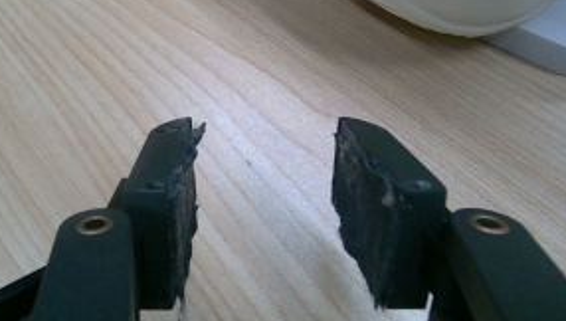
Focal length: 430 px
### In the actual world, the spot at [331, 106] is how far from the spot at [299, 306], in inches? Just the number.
2.8

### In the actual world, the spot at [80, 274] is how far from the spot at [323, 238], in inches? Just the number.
3.7

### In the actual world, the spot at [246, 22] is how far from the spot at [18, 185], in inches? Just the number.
4.5

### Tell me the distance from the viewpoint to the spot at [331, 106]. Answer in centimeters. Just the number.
16.2

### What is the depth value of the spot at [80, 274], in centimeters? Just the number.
5.8

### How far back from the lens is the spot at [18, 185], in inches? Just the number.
6.1

